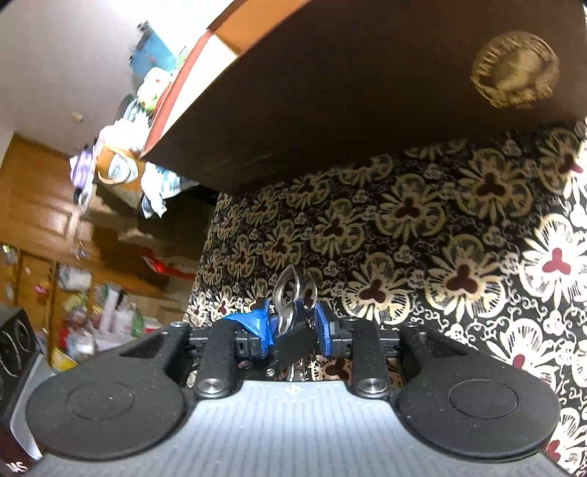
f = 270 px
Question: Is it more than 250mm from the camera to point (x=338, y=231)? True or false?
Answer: False

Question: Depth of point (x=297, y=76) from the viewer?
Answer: Approximately 9.4cm

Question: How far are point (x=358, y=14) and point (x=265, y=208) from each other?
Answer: Approximately 18.1cm

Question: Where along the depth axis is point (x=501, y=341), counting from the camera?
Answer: Approximately 8.5cm

